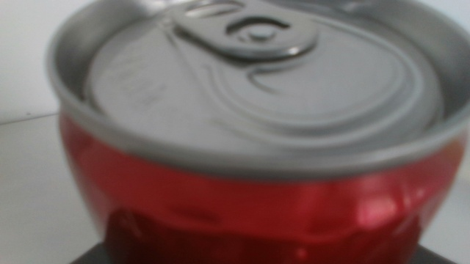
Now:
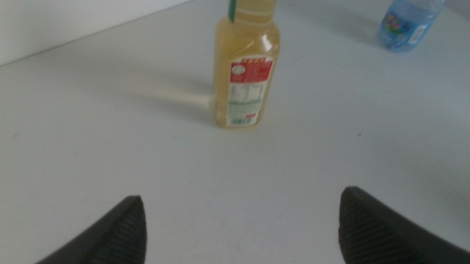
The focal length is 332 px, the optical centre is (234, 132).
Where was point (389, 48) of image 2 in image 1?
out of view
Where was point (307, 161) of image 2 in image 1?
out of view
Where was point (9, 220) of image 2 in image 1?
out of view
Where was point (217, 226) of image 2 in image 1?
out of view
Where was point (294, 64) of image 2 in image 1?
out of view
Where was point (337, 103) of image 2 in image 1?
out of view
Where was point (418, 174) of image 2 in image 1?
out of view
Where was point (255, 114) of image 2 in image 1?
out of view
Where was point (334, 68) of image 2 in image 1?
out of view
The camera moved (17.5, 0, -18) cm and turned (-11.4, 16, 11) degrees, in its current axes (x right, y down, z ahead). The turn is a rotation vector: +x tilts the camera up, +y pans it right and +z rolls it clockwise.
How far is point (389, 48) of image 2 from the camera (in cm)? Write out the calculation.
Same point in image 1: out of view, so can't triangulate
Depth ≈ 53.6 cm
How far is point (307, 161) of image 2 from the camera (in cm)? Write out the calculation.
Same point in image 1: out of view, so can't triangulate
Depth ≈ 39.4 cm
